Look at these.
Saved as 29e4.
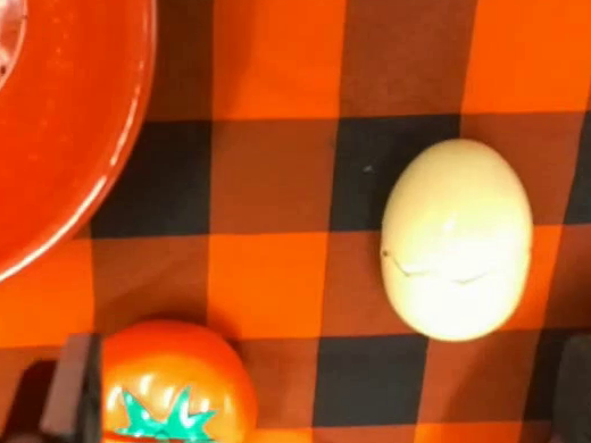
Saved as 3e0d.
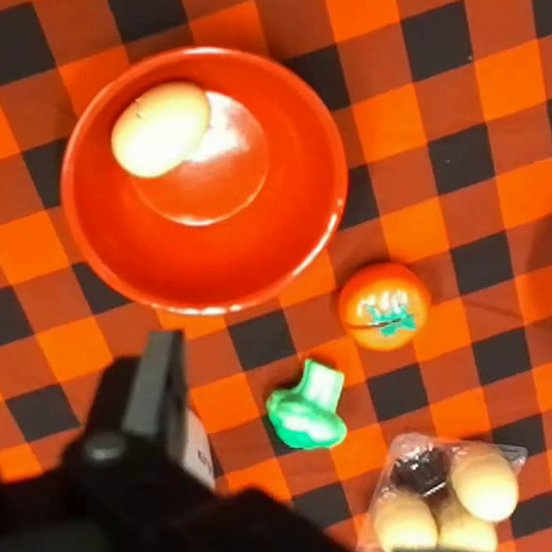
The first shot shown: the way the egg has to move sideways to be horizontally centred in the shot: left.
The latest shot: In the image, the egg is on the left.
